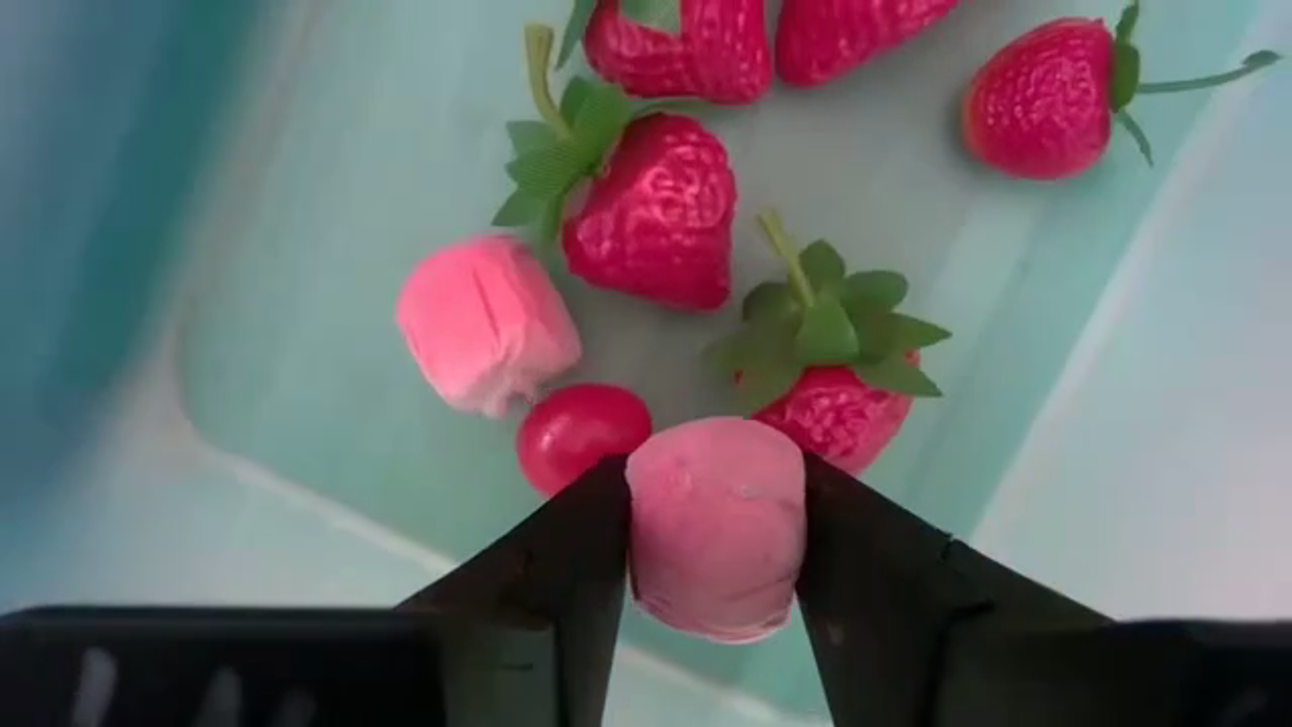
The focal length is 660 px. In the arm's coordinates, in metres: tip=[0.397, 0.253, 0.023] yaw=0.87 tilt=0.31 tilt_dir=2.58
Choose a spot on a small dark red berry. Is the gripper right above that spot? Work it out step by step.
Small dark red berry: at (582, 433)
Where the gripper would land: (712, 485)
Offset right in the picture ≈ -0.022 m
Offset up in the picture ≈ 0.008 m
Picture right, in the arm's axes = (cos(yaw), sin(yaw)) = (cos(0.87), sin(0.87)) = (0.645, 0.764)
Picture up, in the arm's axes = (-sin(yaw), cos(yaw)) = (-0.764, 0.645)
Move = offset right × picture right + offset up × picture up = -0.022 × (0.645, 0.764) + 0.008 × (-0.764, 0.645) = (-0.020, -0.012) m
Goal = tip + move = (0.397, 0.253) + (-0.020, -0.012) = (0.377, 0.241) m
Distance to move = √((-0.020)² + (-0.012)²) = 0.023 m
Lined up (within 0.02 m)? 0.023 ≥ 0.02, so no
